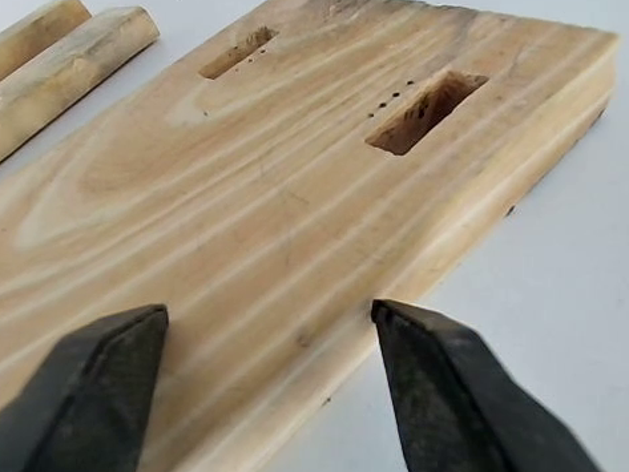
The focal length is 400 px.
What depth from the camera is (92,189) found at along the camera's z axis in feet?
0.475

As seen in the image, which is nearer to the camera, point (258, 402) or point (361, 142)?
point (258, 402)

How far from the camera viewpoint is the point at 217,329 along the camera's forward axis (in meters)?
0.096

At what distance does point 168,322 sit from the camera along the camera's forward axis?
9.3cm

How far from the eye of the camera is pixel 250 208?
0.121 m

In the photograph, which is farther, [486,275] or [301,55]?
[301,55]

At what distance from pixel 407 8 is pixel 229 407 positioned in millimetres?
170

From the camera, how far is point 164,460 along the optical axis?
3.12 inches

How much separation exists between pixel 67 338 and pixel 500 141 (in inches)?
4.65

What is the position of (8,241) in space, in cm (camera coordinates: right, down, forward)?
(-10.8, 0.2, 13.5)

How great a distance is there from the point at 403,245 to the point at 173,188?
79 millimetres

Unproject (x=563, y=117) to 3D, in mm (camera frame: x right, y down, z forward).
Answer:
(76, -36, 134)

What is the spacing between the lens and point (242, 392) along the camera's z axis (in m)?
0.087

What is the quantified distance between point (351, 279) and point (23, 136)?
229 millimetres

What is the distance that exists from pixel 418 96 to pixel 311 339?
0.091 m

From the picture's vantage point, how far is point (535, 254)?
0.125 m

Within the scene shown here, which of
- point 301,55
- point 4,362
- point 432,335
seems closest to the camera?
point 432,335

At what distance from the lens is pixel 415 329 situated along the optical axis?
0.250 ft

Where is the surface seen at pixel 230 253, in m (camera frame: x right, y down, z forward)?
(-0.023, 0.005, 0.111)

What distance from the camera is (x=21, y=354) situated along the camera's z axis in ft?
0.334

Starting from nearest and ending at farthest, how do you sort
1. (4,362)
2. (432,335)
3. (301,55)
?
(432,335) < (4,362) < (301,55)

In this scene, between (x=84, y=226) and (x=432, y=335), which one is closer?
(x=432, y=335)

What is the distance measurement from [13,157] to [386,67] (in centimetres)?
21.1
